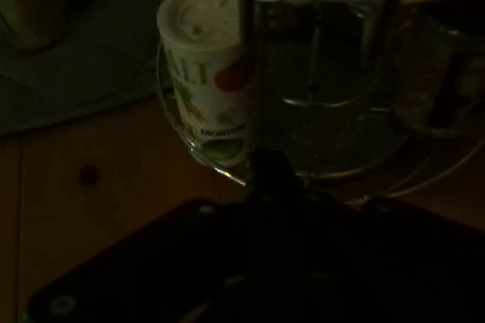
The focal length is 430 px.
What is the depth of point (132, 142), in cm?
26.1
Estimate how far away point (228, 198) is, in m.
0.23
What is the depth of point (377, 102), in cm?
23.6
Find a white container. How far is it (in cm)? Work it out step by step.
Position in the image: (214, 73)
Endpoints: (172, 84), (256, 63)
Span in the image = √((256 − 172)² + (84 − 63)²) = 87 px
True span ≈ 3.5 cm
Depth = focal length × true span ÷ span in the image = 430 × 3.5 ÷ 87 = 17.3 cm
